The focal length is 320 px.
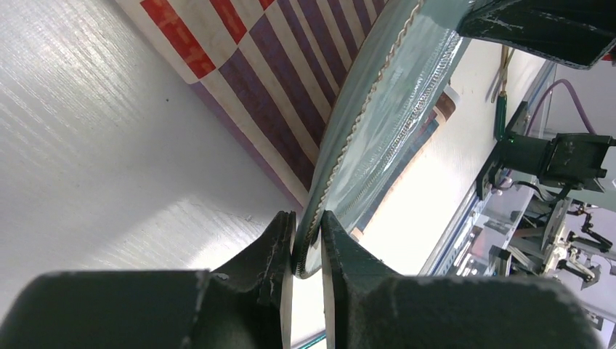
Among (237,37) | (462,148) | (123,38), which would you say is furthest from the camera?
(462,148)

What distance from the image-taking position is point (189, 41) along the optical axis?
124 mm

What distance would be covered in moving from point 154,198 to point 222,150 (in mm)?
40

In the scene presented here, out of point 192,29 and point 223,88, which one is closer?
point 192,29

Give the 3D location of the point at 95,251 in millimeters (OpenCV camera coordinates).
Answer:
(-95, 28, 137)

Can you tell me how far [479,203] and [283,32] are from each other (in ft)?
1.734

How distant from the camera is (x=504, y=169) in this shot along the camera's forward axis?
553 mm

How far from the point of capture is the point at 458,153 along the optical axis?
0.414m

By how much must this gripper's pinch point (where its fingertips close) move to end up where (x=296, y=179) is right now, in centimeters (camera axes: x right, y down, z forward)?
(-1.0, -2.3, 4.7)

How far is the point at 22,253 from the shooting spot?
4.71 inches

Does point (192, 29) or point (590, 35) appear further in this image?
point (590, 35)

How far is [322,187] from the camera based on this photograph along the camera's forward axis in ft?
0.385

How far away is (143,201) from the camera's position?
14.6 centimetres

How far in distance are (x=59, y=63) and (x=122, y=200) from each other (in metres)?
0.058

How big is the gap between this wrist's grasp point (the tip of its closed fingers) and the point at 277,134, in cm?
5.8

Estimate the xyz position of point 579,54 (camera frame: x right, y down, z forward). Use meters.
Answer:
(0.160, -0.080, 0.190)

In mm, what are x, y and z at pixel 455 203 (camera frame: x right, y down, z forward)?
(211, 25, 472)

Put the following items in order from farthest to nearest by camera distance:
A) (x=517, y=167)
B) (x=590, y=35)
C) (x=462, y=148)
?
(x=517, y=167)
(x=462, y=148)
(x=590, y=35)

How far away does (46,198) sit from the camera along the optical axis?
120 millimetres

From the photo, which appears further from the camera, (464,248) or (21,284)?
(464,248)

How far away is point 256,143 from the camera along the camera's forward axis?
0.169 metres

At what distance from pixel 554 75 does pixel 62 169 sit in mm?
891

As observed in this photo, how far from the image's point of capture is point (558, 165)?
1.592ft

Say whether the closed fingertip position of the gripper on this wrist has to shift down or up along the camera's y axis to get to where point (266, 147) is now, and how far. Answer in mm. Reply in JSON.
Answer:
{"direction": "up", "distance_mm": 40}

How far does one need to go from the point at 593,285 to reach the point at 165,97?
4.145 m

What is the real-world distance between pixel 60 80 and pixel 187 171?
0.061m

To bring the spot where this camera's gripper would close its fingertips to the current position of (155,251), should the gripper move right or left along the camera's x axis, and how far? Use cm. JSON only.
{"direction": "left", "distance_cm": 7.7}
